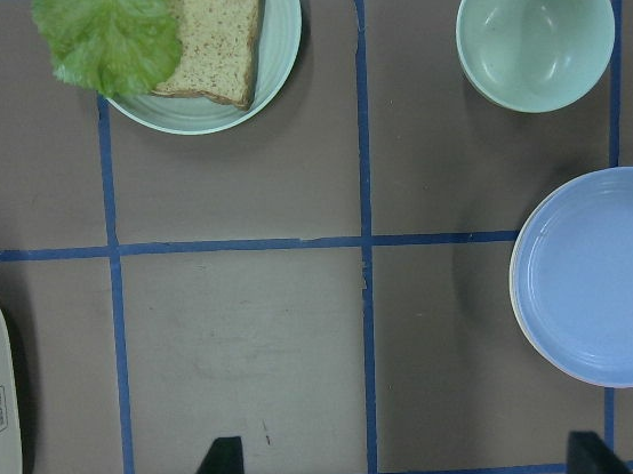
Q1. Determine if the end effector, advanced 20 cm along its pointing direction, would still be short of the blue plate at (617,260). (yes/no)
A1. Yes.

Q2. If the end effector should aim straight at the blue plate, what in-plane move is needed? I need it in cm. Roughly is fine.
A2. right 23, then up 1

